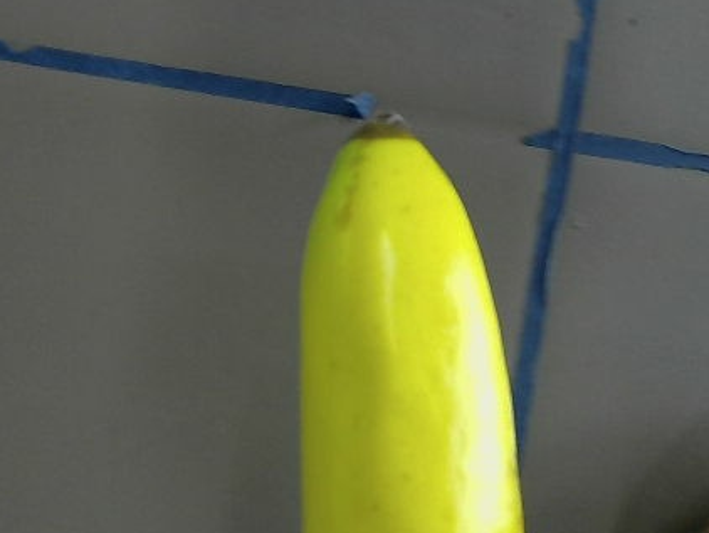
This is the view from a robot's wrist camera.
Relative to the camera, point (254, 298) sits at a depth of 368 millimeters.
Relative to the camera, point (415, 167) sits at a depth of 142 millimeters.
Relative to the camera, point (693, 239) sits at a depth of 350 millimeters.
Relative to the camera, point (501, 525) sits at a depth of 122 millimeters.
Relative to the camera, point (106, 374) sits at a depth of 376 millimeters.
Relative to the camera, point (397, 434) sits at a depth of 122 millimeters.
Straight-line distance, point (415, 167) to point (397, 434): 49 millimeters.
